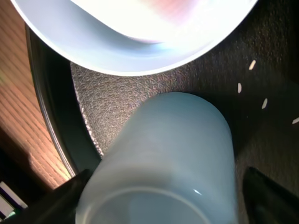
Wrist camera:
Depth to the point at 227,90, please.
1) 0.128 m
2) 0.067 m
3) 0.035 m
1
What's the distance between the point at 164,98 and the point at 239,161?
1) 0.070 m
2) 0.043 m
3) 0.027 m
1
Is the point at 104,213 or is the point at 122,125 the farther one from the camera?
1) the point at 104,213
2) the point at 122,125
2
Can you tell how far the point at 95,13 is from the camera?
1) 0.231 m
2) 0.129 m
2
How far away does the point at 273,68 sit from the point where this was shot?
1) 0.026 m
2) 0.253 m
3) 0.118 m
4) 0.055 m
3
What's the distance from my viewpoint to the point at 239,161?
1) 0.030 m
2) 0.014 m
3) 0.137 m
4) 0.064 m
3
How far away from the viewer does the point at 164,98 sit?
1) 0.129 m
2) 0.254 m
1
